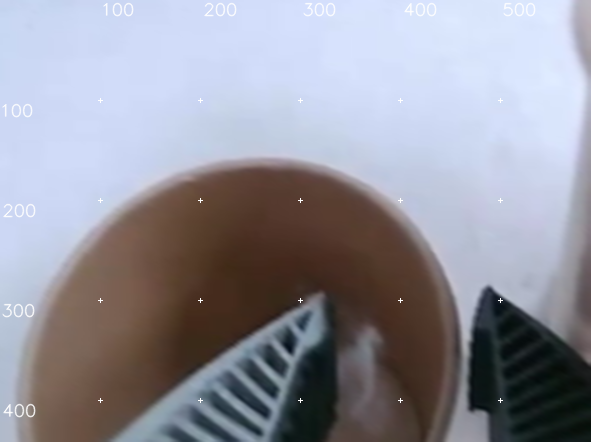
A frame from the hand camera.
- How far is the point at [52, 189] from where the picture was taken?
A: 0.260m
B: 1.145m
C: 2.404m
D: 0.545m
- A
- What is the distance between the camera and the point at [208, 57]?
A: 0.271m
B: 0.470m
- A
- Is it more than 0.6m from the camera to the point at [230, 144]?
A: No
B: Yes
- A
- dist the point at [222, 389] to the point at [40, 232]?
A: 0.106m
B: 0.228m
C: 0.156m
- C
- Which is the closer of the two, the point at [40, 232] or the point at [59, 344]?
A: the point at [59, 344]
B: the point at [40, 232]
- A
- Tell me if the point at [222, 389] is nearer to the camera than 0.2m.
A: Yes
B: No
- A
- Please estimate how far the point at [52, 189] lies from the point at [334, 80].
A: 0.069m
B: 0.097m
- B
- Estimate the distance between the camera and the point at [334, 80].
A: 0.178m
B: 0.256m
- B
